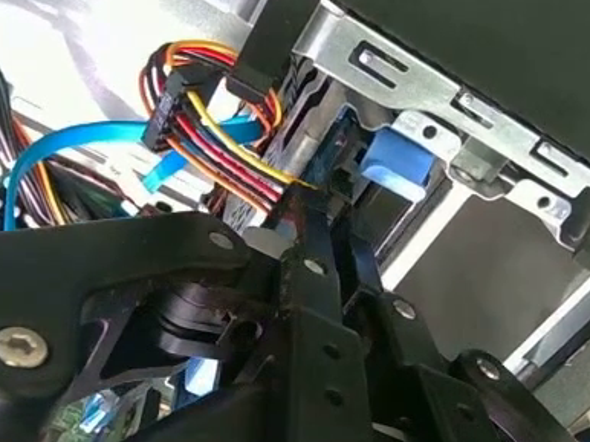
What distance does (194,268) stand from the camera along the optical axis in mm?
102

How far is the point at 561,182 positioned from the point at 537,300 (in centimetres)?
5.0

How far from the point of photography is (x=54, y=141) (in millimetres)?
177

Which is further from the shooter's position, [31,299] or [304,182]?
[304,182]

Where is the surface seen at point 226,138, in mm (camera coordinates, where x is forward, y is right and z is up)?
(149, -17, 20)

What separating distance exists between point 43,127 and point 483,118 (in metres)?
0.246

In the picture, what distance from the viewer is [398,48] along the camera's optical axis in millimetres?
125

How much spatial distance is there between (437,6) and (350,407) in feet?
0.258

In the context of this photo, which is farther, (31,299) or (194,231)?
(194,231)

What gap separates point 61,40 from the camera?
0.953ft

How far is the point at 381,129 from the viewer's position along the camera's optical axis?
0.149 meters

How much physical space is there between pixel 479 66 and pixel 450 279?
0.472 ft

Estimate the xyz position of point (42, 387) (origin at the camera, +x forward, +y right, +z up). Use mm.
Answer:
(64, -28, -18)

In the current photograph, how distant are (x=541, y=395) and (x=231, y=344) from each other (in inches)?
3.93

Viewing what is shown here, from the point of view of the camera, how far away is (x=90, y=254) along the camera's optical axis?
8.9cm

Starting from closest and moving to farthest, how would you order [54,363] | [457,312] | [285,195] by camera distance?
[54,363]
[285,195]
[457,312]

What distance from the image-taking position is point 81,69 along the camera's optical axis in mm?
297

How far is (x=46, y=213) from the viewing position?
25.5 cm

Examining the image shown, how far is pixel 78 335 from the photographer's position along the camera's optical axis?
0.074 m

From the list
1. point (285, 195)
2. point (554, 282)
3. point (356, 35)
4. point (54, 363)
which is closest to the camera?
point (54, 363)

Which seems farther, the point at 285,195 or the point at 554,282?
the point at 554,282

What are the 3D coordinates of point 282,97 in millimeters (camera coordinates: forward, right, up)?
(212, -5, 42)

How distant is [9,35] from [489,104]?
9.66 inches
